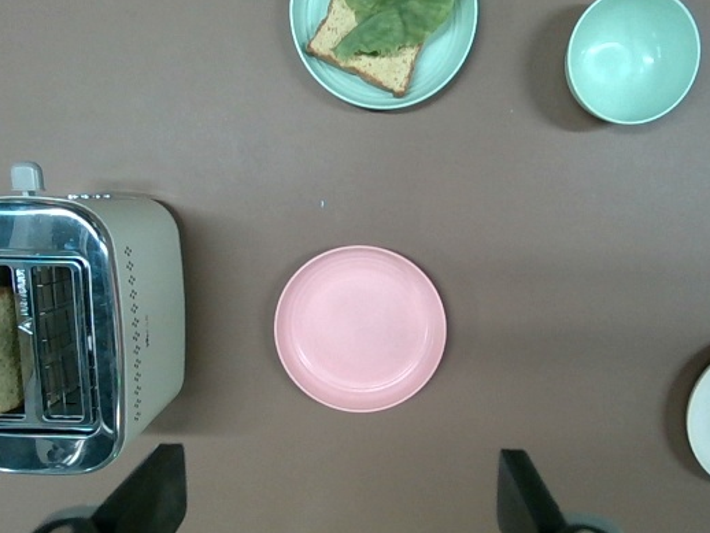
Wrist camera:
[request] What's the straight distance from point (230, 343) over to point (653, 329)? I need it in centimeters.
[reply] 50.5 centimeters
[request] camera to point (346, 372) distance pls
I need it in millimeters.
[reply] 638 millimeters
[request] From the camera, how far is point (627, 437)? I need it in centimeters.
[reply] 63.4 centimeters
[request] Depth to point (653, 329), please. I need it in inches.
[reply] 24.2 inches
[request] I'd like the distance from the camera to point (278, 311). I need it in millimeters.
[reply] 619 millimeters
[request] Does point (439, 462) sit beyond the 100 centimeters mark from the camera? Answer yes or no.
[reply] no
